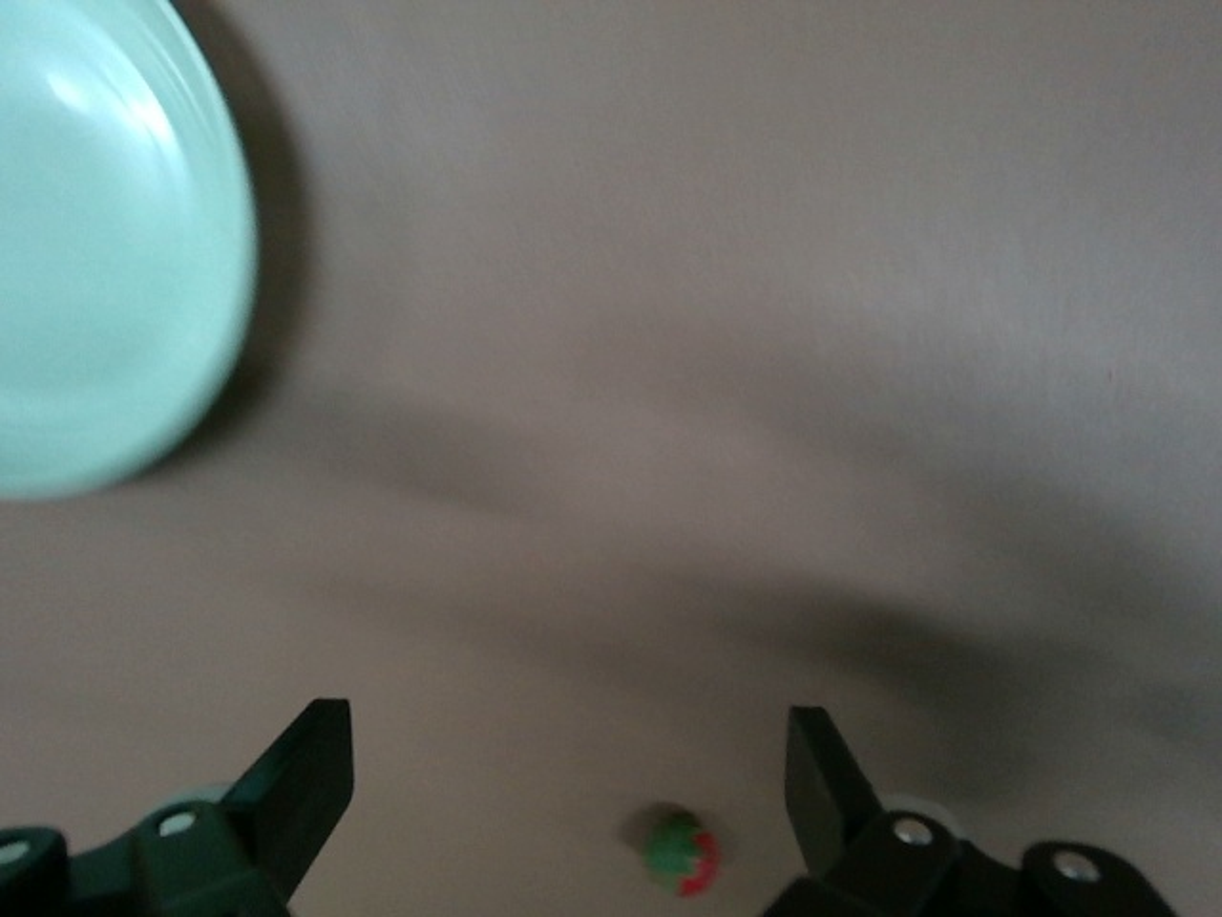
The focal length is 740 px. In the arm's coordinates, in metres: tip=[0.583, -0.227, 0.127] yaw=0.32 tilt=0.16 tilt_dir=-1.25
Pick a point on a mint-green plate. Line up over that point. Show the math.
Mint-green plate: at (125, 186)
Going straight down, the gripper lands at: (589, 542)
Offset right in the image ~ -0.153 m
Offset up in the image ~ 0.135 m
Image right, in the arm's axes = (cos(yaw), sin(yaw)) = (cos(0.32), sin(0.32)) = (0.949, 0.315)
Image up, in the arm's axes = (-sin(yaw), cos(yaw)) = (-0.315, 0.949)
Move = offset right * image right + offset up * image up = -0.153 * (0.949, 0.315) + 0.135 * (-0.315, 0.949) = (-0.188, 0.080) m
Target = tip + move = (0.583, -0.227) + (-0.188, 0.080) = (0.395, -0.147) m
Distance to move = sqrt((-0.188)**2 + 0.080**2) = 0.204 m
Lined up before moving (within 0.02 m)? 0.204 >= 0.02, so no
